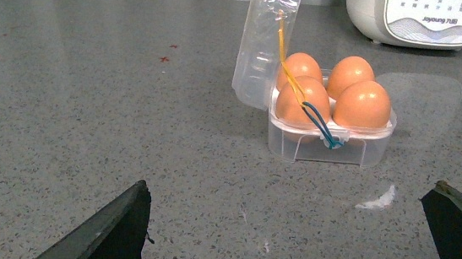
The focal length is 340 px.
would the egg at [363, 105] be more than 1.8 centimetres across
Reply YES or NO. YES.
